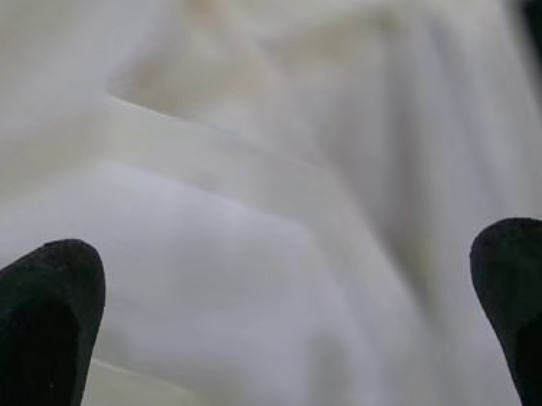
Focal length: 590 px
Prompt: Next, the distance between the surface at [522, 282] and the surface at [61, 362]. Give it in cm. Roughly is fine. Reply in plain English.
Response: The straight-line distance between the surface at [522, 282] and the surface at [61, 362] is 7 cm.

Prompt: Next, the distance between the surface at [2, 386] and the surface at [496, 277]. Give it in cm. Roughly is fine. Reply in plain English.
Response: The straight-line distance between the surface at [2, 386] and the surface at [496, 277] is 7 cm.

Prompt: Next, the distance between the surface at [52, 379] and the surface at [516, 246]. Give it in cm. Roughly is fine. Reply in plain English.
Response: The straight-line distance between the surface at [52, 379] and the surface at [516, 246] is 7 cm.

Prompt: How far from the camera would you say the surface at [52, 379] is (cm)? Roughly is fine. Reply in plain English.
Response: The camera sees the surface at [52, 379] at a depth of 8 cm.

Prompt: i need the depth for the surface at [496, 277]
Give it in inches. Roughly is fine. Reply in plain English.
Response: The surface at [496, 277] appears at a camera distance of 4 in.

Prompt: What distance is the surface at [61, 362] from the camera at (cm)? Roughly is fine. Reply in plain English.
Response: From where the picture was taken, the surface at [61, 362] is about 8 cm away.

